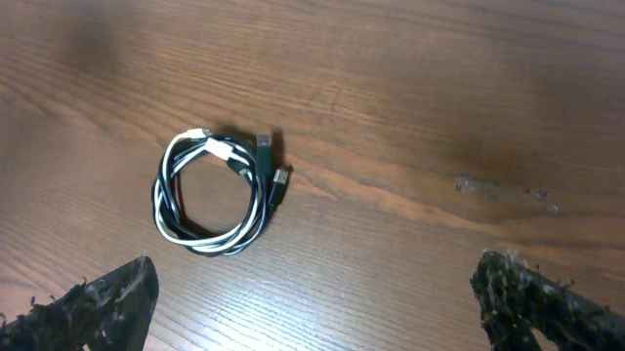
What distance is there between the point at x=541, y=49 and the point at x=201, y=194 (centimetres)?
36cm
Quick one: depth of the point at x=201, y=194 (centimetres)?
32cm
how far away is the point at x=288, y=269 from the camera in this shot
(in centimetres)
29cm
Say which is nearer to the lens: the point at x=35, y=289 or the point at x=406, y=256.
the point at x=406, y=256
